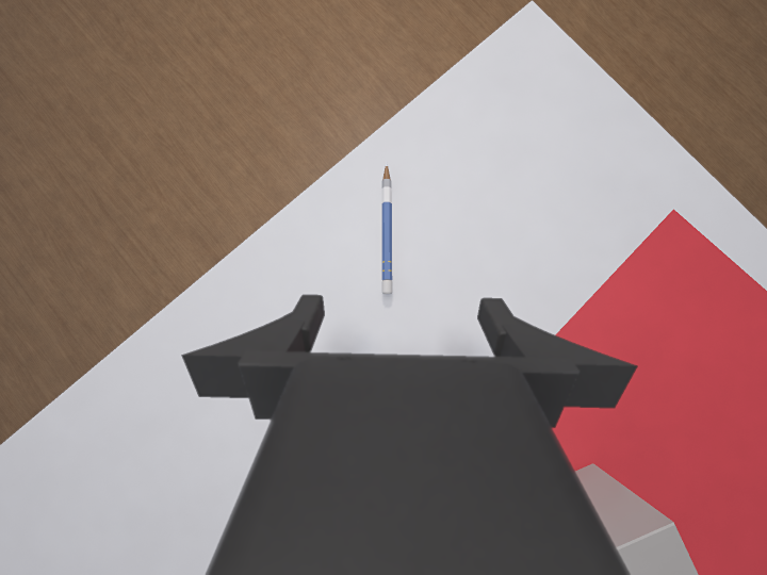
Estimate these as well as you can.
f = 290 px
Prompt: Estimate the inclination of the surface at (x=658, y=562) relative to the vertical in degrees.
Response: 90

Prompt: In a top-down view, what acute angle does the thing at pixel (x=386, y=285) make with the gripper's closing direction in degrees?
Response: 89

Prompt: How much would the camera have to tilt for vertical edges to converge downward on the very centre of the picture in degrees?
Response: 5

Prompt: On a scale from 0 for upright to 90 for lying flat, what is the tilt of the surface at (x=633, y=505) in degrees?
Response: 0

